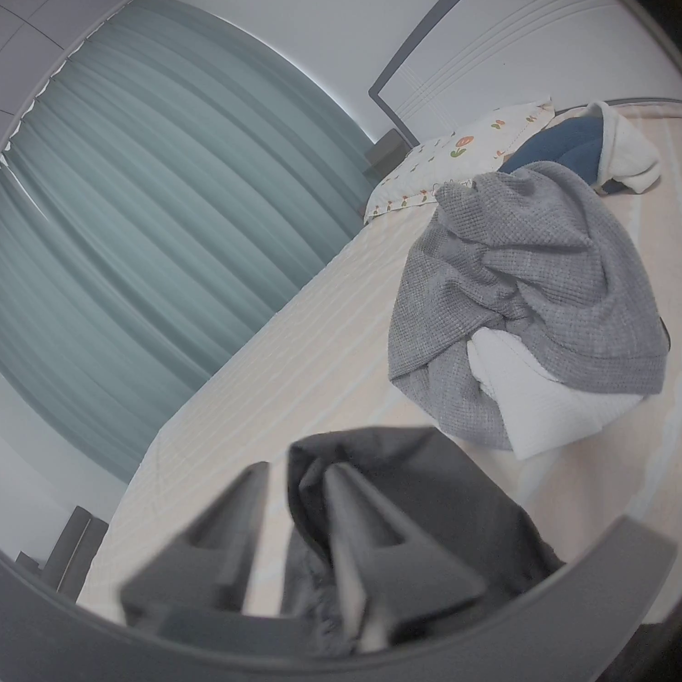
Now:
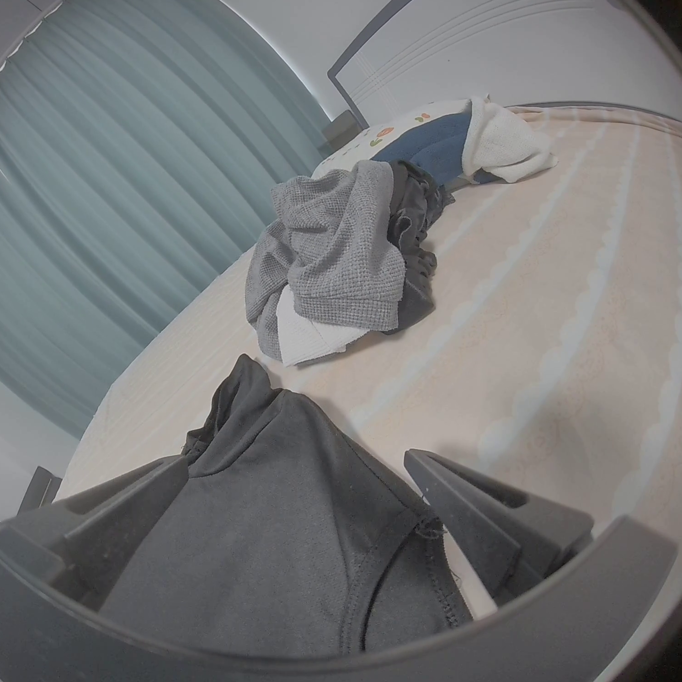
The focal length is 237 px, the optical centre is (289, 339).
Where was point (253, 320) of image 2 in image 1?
[401, 377]
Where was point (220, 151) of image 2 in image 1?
[265, 182]
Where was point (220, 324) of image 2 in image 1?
[311, 374]
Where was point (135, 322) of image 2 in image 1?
[184, 363]
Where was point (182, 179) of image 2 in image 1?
[228, 213]
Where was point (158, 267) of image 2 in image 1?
[207, 305]
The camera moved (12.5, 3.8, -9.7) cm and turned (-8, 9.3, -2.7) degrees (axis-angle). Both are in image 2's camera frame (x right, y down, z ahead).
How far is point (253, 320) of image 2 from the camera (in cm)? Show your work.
Match in image 1: (401, 377)
Lens distortion: too large to triangulate
Depth by eye ≈ 33.7 cm
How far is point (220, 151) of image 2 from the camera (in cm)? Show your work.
Match in image 1: (265, 182)
Lens distortion: too large to triangulate
Depth by eye ≈ 105.3 cm
